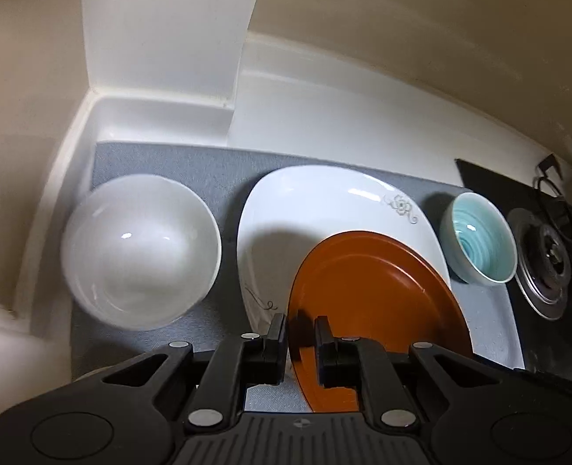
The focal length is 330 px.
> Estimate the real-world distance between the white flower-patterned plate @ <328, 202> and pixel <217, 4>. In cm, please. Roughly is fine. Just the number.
22
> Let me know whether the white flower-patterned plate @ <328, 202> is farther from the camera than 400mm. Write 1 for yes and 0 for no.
0
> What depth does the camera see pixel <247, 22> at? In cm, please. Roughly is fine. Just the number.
24
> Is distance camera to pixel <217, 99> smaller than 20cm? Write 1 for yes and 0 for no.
0
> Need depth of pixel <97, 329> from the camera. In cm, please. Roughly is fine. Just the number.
23
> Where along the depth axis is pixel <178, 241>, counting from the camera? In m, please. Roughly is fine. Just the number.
0.26
